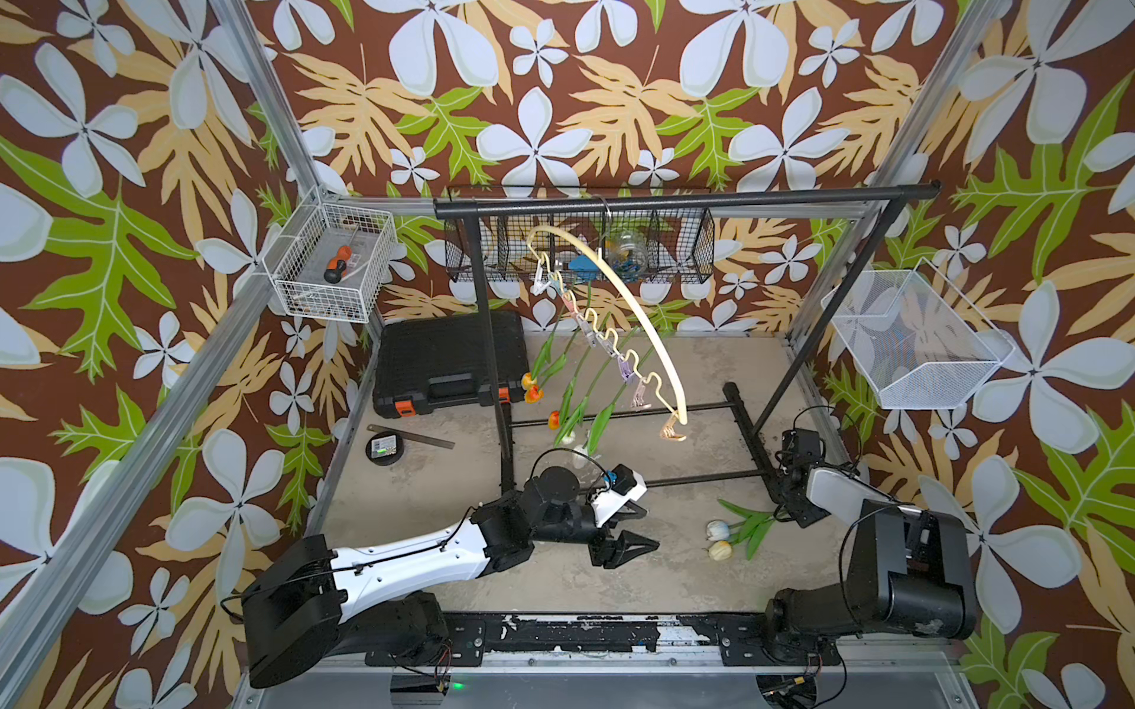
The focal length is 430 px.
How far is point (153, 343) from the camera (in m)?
0.569
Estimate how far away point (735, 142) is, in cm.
86.2
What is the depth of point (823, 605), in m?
0.577
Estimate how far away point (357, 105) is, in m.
0.810
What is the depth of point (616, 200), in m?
0.508
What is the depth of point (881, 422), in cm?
92.1
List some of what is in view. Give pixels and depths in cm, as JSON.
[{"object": "black base rail", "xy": [525, 638], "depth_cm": 76.8}, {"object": "white wire basket", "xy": [330, 263], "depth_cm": 81.8}, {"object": "metal ruler", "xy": [421, 439], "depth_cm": 101.8}, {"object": "red black screwdriver", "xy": [335, 271], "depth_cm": 81.0}, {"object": "black plastic tool case", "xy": [428, 361], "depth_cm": 106.8}, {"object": "round black digital scale", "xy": [383, 449], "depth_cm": 97.7}]
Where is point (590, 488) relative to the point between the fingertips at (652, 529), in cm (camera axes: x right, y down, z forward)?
-10.1, -8.2, -6.7
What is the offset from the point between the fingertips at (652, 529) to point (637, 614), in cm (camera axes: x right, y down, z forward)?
-0.6, 19.3, 10.7
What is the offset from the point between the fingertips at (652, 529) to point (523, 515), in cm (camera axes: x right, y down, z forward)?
-19.4, -5.1, -9.4
